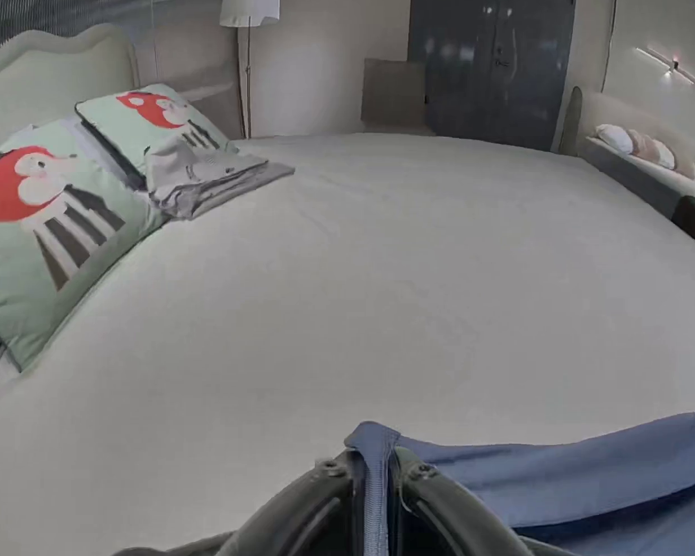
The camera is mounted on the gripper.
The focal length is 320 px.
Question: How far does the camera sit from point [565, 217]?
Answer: Point [565, 217] sits about 591 millimeters away.

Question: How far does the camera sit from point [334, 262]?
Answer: Point [334, 262] sits about 447 millimeters away.

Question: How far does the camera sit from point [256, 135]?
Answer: Point [256, 135] sits about 2521 millimeters away.

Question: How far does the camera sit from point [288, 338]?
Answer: Point [288, 338] sits about 334 millimeters away.

